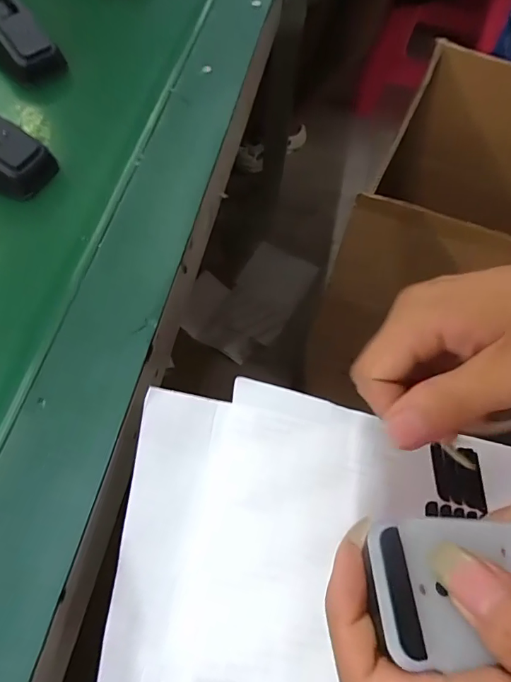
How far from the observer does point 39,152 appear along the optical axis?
30.1cm

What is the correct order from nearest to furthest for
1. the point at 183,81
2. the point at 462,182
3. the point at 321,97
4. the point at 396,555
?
1. the point at 396,555
2. the point at 183,81
3. the point at 462,182
4. the point at 321,97

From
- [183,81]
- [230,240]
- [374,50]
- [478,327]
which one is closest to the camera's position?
[478,327]

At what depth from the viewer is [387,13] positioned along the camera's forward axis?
1241 mm

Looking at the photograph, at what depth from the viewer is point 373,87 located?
1.33 m

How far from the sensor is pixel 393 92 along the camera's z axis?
1322 millimetres

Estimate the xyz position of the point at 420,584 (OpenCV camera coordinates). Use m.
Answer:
(0.055, 0.081, 0.147)

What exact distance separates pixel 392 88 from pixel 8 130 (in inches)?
50.44

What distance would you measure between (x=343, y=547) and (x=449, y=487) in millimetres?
132

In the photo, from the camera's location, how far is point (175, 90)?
1.211 feet

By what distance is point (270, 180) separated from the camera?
137.4 centimetres

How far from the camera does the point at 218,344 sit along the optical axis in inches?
44.39

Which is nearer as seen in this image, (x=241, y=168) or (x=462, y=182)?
(x=462, y=182)

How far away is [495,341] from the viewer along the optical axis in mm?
189

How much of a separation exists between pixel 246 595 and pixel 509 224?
854mm

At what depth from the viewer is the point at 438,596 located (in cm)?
14.6

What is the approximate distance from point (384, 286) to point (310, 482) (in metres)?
0.45

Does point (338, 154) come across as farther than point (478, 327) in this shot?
Yes

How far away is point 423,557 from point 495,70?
0.76m

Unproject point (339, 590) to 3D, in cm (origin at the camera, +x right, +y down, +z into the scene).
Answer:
(2.9, 8.7, 15.4)

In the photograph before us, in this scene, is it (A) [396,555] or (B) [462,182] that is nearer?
(A) [396,555]

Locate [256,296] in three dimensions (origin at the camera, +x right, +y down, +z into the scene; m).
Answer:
(0.003, -0.110, 1.144)

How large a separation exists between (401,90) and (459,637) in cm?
146.0
